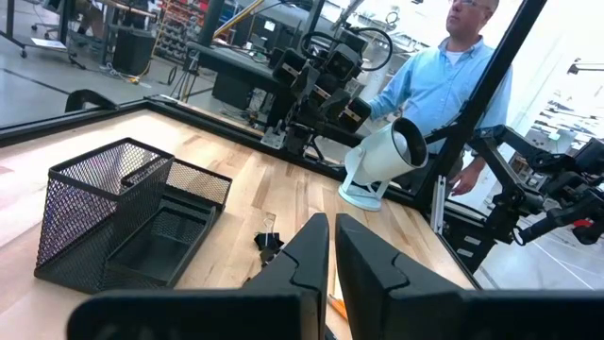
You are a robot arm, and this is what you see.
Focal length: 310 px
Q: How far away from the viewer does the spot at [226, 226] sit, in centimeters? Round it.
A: Somewhere near 42 centimeters.
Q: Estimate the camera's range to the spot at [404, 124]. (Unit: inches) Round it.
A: The spot at [404, 124] sits about 26 inches away.
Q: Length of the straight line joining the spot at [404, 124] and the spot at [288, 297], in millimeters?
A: That's roughly 661 millimeters.
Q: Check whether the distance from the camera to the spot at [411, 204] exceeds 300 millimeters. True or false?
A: true
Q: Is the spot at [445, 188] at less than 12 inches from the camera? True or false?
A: false
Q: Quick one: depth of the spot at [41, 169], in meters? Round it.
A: Depth: 0.37 meters.
